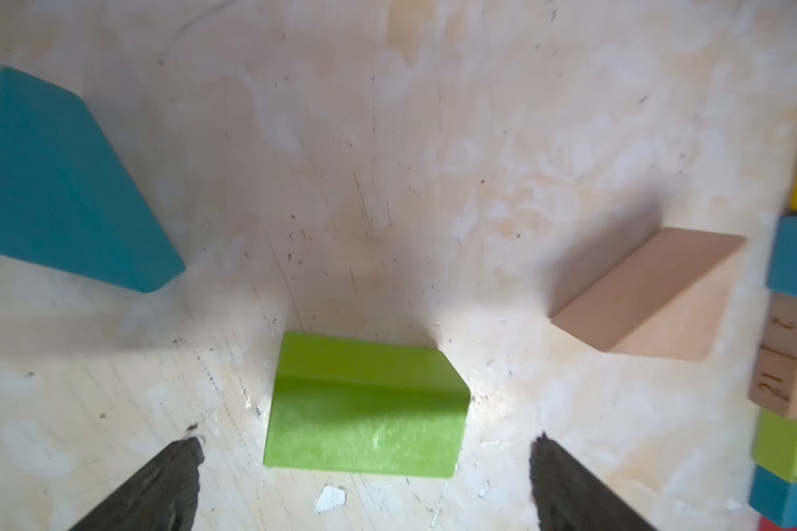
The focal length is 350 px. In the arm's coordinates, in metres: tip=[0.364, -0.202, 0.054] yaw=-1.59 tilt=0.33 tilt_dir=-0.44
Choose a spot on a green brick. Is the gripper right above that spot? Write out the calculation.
Green brick: at (370, 408)
Going straight down, the gripper lands at: (350, 429)
Error right in the picture ≈ 0.007 m
Error up in the picture ≈ 0.006 m
Picture right, in the arm's axes = (cos(yaw), sin(yaw)) = (cos(-1.59), sin(-1.59)) = (-0.019, -1.000)
Picture up, in the arm's axes = (-sin(yaw), cos(yaw)) = (1.000, -0.019)
Move = error right × picture right + error up × picture up = 0.007 × (-0.019, -1.000) + 0.006 × (1.000, -0.019) = (0.006, -0.007) m
Target = tip + move = (0.364, -0.202) + (0.006, -0.007) = (0.370, -0.209) m
Distance to move = √(0.006² + (-0.007)²) = 0.009 m
Lined up (within 0.02 m)? 0.009 < 0.02, so yes
